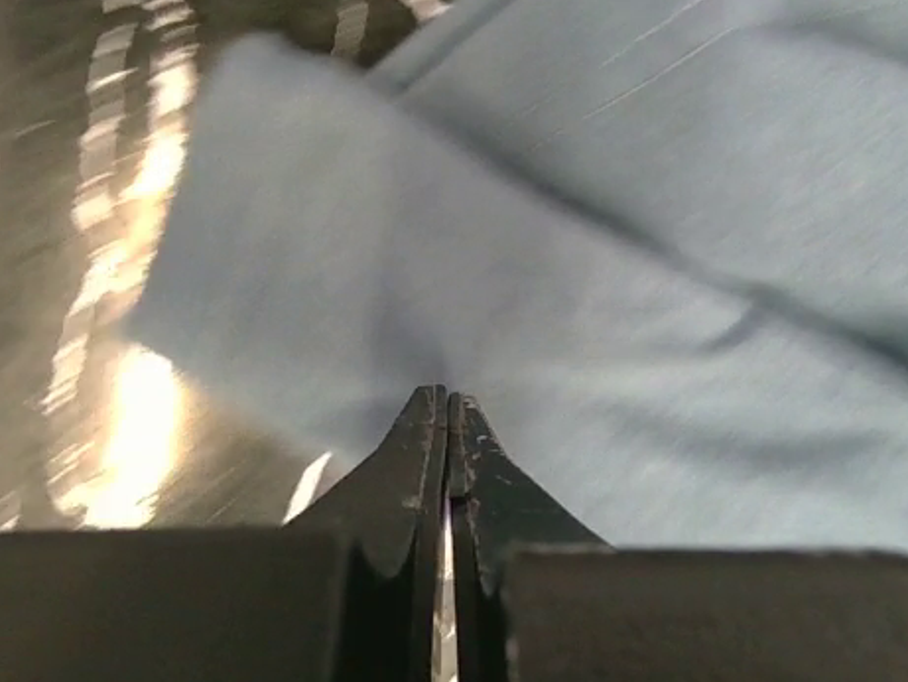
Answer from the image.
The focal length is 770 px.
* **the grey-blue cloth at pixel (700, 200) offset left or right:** Right: 43mm
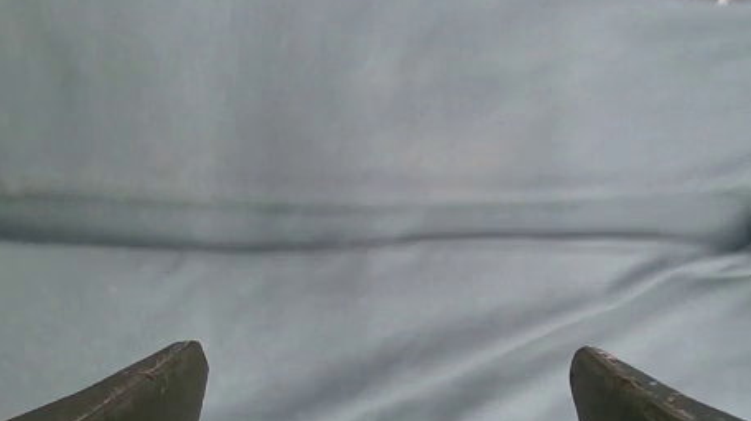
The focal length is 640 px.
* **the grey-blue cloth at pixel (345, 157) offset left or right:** Left: 22mm
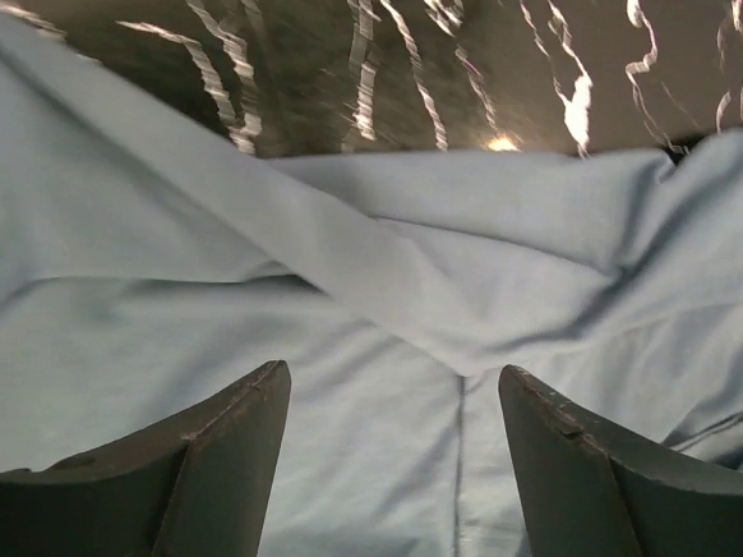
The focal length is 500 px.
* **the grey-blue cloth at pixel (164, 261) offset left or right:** Left: 92mm
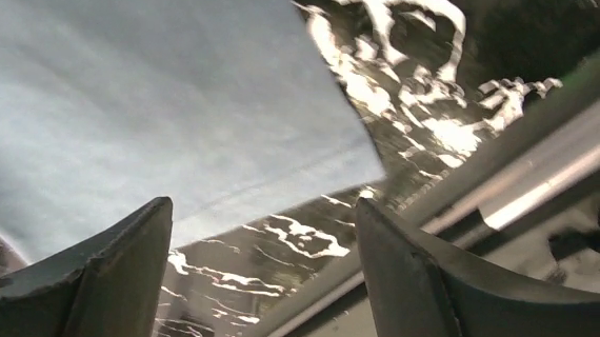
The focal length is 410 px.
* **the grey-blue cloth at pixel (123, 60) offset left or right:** Left: 53mm
